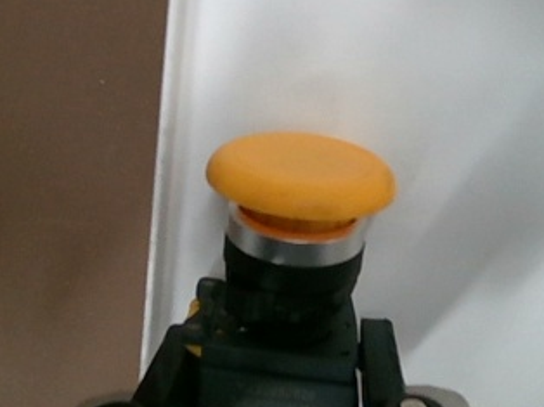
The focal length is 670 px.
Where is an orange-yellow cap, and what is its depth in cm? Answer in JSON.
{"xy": [302, 179], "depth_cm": 13.8}
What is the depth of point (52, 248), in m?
0.400
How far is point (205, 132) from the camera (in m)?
0.166
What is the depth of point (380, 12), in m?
0.160
